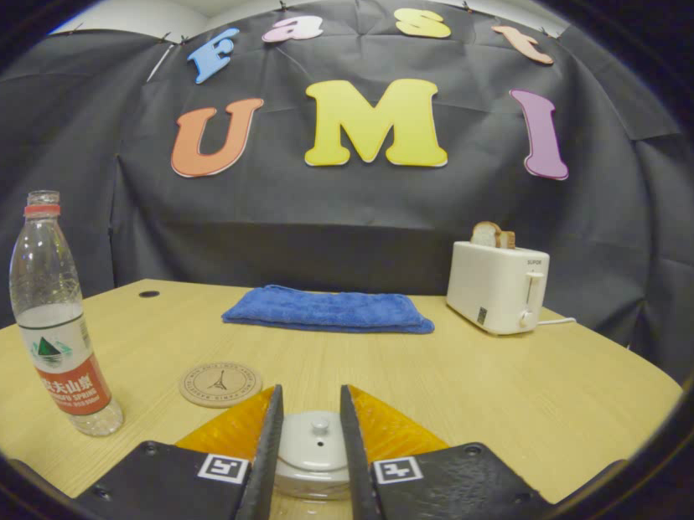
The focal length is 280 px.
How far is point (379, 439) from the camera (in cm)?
8.9
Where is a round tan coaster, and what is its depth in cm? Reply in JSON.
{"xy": [220, 383], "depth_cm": 27.2}
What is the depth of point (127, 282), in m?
0.976
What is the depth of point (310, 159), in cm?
67.4
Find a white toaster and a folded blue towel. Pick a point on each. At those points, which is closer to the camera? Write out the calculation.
White toaster: at (499, 285), depth ~ 39.3 cm
Folded blue towel: at (327, 309), depth ~ 50.4 cm
Depths: 39.3 < 50.4
Closer: white toaster
